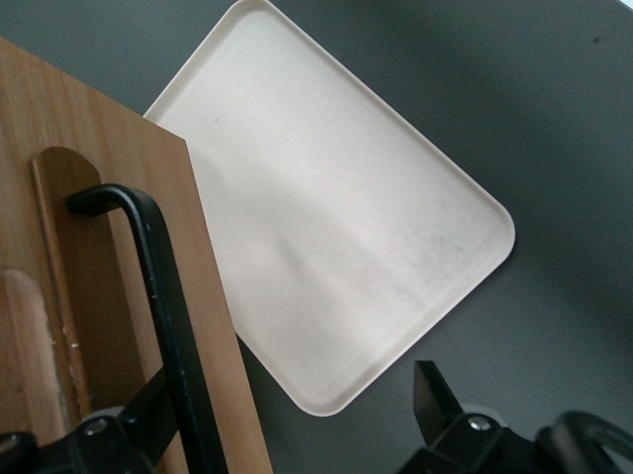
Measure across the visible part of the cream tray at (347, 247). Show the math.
True span ≈ 38.6 cm
Edge pixels: (180, 69), (425, 333)
Apparent span = √((425 - 180)² + (333 - 69)²) = 360 px
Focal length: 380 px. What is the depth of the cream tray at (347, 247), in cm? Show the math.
Depth = focal length × true span / apparent span = 380 × 38.6 / 360 = 40.7 cm
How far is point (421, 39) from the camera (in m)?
0.36
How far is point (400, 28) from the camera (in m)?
0.37
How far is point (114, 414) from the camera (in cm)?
10.9
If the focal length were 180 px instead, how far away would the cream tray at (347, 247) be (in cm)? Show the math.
Depth = focal length × true span / apparent span = 180 × 38.6 / 360 = 19.3 cm
